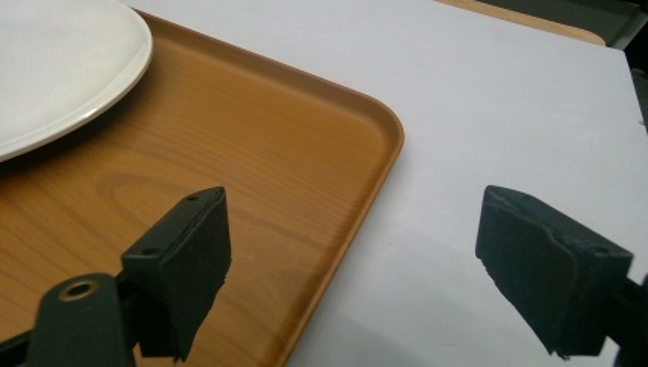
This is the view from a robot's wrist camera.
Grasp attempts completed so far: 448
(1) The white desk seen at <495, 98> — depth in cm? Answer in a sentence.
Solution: I'd say 25 cm.
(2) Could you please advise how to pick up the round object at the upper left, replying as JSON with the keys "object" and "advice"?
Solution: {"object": "white plate", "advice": "Grip it gently by the rim, keep it level and avoid knocking it against anything."}
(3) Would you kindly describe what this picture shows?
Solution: A white plate sits on a brown wood-grain tray on a white table, with two dark gripper fingers in the foreground.
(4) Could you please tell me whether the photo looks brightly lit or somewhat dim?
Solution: The photo looks somewhat dim, with soft, muted lighting.
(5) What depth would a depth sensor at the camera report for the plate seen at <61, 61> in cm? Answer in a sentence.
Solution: I'd estimate 21 cm.
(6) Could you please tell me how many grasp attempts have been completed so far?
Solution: 448 grasp attempts
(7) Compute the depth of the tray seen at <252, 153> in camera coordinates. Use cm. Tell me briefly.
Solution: Depth: 18 cm.
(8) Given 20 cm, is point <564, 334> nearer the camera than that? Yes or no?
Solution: yes
